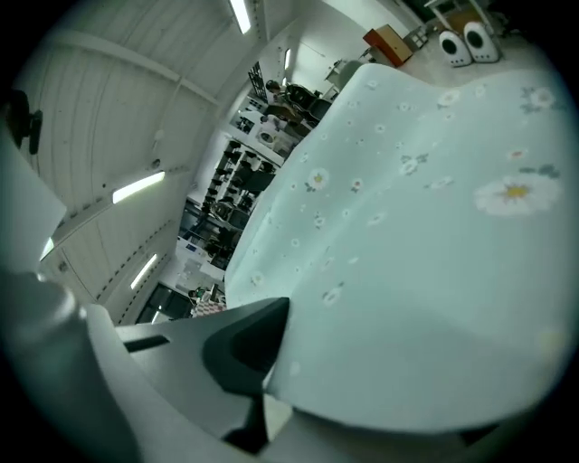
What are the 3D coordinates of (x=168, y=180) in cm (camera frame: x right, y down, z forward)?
(-290.4, -117.4, 253.8)

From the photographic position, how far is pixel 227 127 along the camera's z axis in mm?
2694

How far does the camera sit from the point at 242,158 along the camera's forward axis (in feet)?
8.769

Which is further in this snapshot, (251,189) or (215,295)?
(215,295)

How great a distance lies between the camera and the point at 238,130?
2762mm

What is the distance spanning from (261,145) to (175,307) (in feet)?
19.326

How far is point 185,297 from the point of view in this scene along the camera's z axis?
3976 mm

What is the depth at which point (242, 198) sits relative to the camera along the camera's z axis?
323.9 centimetres

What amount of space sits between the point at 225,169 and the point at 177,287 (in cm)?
438.0

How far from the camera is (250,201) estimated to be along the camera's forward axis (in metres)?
3.384

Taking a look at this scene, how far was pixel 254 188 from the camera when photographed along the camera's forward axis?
1.292m

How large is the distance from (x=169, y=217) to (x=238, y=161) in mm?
2948

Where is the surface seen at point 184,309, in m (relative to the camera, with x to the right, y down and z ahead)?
(-3.731, 2.856, 3.692)

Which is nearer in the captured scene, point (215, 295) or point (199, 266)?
point (215, 295)

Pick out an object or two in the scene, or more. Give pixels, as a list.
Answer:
- fabric (425,253)

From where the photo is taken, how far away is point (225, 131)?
2.732 meters

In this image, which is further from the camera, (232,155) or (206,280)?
(206,280)

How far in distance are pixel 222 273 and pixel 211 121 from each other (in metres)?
5.167
